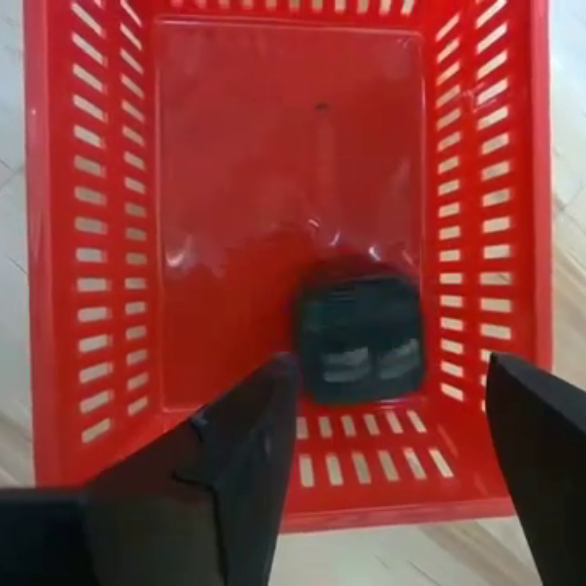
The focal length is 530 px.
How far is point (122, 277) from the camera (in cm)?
14.9
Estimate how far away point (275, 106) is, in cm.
17.2
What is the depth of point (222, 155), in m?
0.170
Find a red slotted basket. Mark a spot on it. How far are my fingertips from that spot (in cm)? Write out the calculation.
Where the fingertips would meet: pixel (403, 380), depth ≈ 10.9 cm
Red slotted basket: pixel (95, 244), depth ≈ 13.6 cm
Forward = object depth − fingertip depth = 13.6 − 10.9 = 2.7 cm
Right of the fingertips ≈ -7.7 cm
Down from the fingertips ≈ -3.0 cm
Total distance = √(forward² + right² + down²) = √(2.7² + (-7.7)² + (-3.0)²) = 8.7 cm
